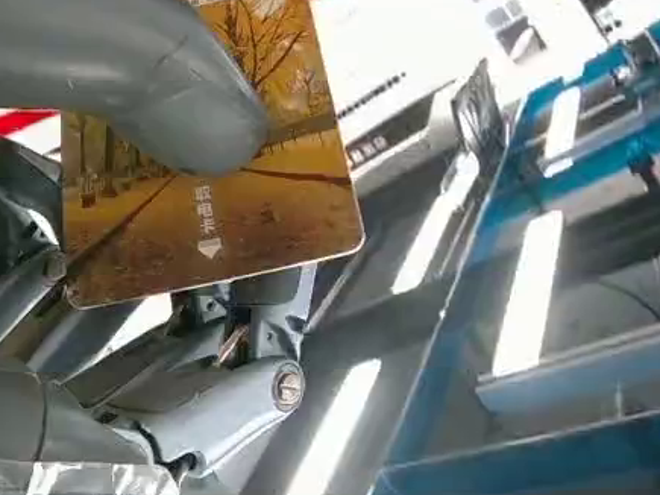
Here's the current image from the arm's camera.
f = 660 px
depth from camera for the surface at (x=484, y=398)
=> roughly 9.2 ft
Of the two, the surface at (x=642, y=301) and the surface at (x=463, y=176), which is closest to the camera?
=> the surface at (x=642, y=301)
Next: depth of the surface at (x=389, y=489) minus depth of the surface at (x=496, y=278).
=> roughly -4.1 ft
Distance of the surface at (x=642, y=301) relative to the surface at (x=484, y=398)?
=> roughly 3.4 ft
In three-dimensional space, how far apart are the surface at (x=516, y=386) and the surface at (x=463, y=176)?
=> roughly 8.2 ft
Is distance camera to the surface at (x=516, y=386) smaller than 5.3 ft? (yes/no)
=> no
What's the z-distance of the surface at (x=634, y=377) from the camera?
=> roughly 8.2 ft
